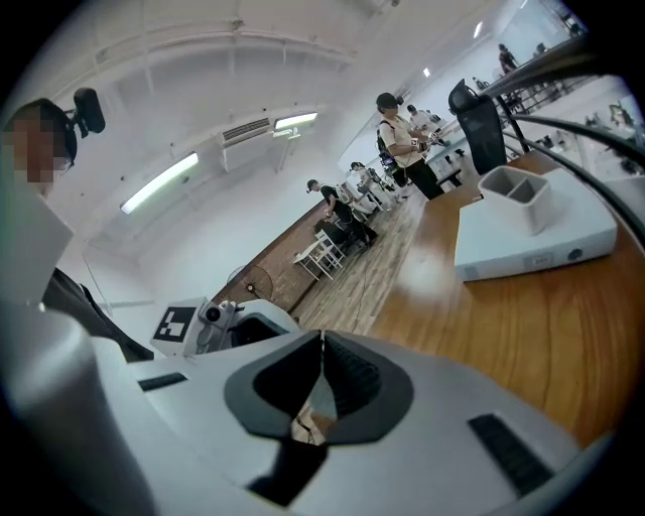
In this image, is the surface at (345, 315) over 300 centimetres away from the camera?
no
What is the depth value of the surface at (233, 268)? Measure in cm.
approximately 276.4 centimetres
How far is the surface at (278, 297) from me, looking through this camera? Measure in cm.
approximately 306.7 centimetres
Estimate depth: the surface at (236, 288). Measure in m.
approximately 2.725 metres
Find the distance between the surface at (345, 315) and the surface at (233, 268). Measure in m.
approximately 2.338 metres
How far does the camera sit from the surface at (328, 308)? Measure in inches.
approximately 87.5 inches
